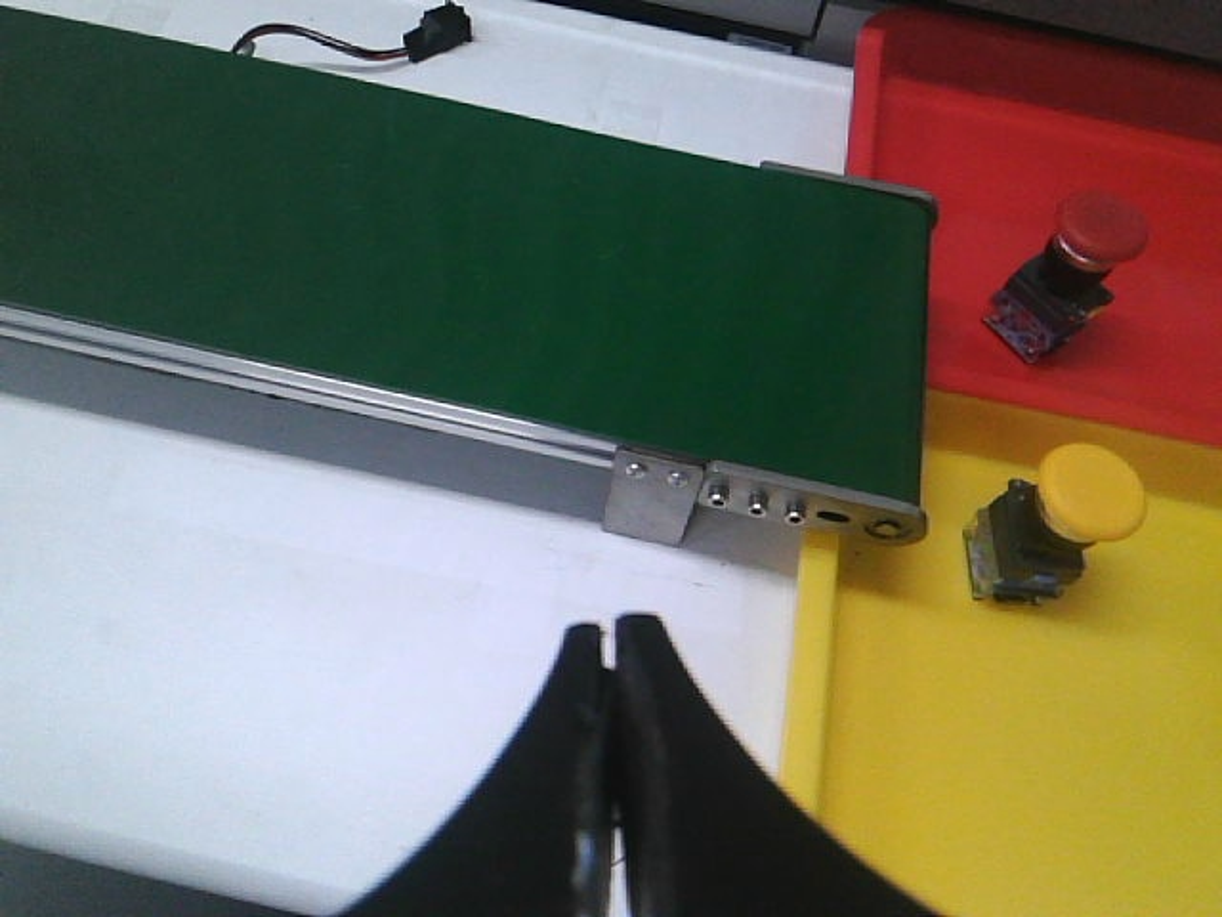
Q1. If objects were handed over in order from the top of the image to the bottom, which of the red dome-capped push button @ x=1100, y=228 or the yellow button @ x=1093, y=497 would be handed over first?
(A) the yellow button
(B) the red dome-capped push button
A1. (B) the red dome-capped push button

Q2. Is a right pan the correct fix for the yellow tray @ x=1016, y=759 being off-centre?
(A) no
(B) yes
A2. (B) yes

